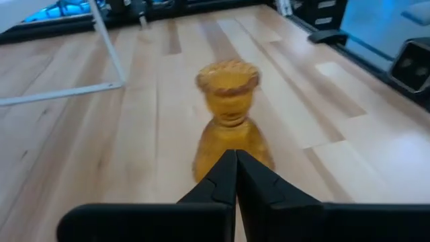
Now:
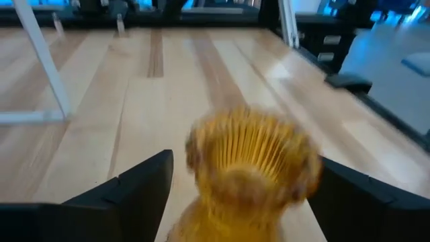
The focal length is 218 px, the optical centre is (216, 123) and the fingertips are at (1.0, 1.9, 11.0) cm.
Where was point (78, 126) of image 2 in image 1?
[131, 88]
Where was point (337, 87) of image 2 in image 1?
[317, 43]
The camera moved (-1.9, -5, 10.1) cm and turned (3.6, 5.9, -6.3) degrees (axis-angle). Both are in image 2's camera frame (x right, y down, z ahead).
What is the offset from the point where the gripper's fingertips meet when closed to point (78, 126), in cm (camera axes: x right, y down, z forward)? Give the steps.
In image 1: (131, 88)
Lens distortion: small
Without the rotation = (131, 88) rotated by (-3.6, -5.9, 6.3) degrees = (109, 90)
Shift in y = 90 − 126 = -36 px
Pixels from centre = 90 − 123 = -33 px
Depth = (focal length × move down − pixels from centre × move ahead) / shift = (218 × (-5) − (-33) × 10.1) / (-36) = (-1090 − (-333.3)) / (-36) = -756.7 / (-36) = 21.0 cm
Right of the camera = (x − centre x) × depth / focal length = (78 − 216) × 21.0 / 218 = -13.3 cm
Down from the camera = (y − centre y) × depth / focal length = (126 − 123) × 21.0 / 218 = 0.3 cm
Offset = (right, down, depth) − fingertips = (-13.3, 0.3, 21.0) − (1.0, 1.9, 11.0) = (-14.3, -1.6, 10.0) cm
Between the fingers? no
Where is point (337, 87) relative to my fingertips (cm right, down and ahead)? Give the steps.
In image 1: (317, 43)
Lens distortion: small
Without the rotation = (317, 43) rotated by (-3.6, -5.9, 6.3) degrees = (296, 71)
Shift in x = 296 − 337 = -41 px
Pixels from centre = 296 − 216 = 80 px
Depth = (focal length × move right − pixels from centre × move ahead) / shift = (218 × (-1.9) − 80 × 10.1) / (-41) = (-414.2 − 808) / (-41) = -1222.2 / (-41) = 29.8 cm
Right of the camera ≈ 16.7 cm
Down from the camera ≈ -4.9 cm
Offset = (right, down, depth) − fingertips = (16.7, -4.9, 29.8) − (1.0, 1.9, 11.0) = (15.7, -6.8, 18.8) cm
Between the fingers? no
